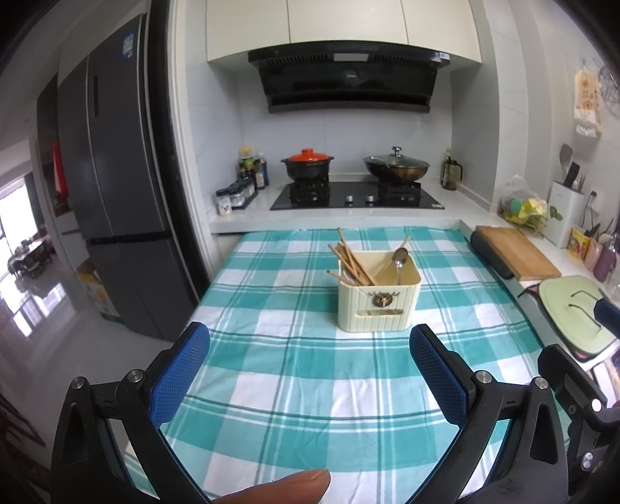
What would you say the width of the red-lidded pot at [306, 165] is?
Approx. 20.0 cm.
